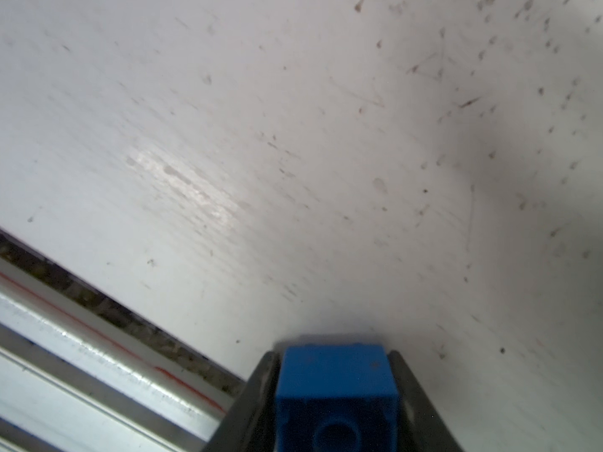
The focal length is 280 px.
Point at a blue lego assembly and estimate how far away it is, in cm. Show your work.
Position in the image: (336, 389)
Endpoints: (275, 402), (398, 402)
Apparent span = 398 - 275 = 123 px
Real span: about 3.2 cm
Distance = focal length * real span / apparent span = 280 * 3.2 / 123 = 7.3 cm
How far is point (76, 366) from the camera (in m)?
0.095
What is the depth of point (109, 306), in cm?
9.5
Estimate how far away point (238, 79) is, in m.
0.083
